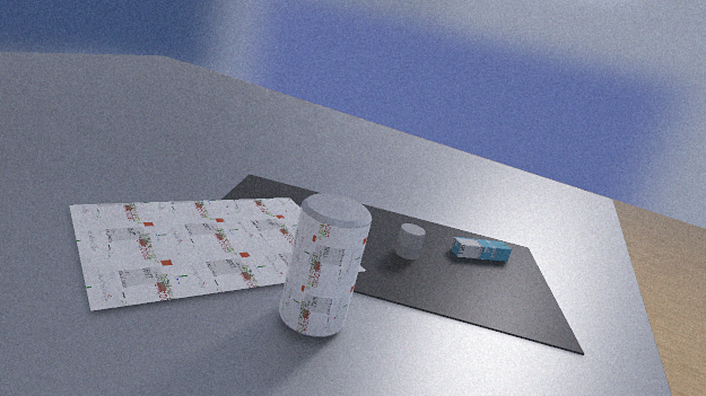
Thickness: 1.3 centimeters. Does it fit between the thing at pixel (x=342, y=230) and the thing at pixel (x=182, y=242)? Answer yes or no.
Yes
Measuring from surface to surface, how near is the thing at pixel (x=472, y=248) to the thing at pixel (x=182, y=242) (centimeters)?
16.2
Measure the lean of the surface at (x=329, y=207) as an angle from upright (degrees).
90
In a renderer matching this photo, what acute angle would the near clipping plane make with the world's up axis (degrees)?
21
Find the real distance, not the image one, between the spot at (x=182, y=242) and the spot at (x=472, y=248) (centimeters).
38.8
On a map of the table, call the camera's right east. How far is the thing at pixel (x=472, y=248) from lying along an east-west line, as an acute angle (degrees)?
14
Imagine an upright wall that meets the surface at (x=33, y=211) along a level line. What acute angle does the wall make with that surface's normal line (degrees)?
0
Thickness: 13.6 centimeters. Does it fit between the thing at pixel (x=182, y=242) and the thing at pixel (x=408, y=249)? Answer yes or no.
No
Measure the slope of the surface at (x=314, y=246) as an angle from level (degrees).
90
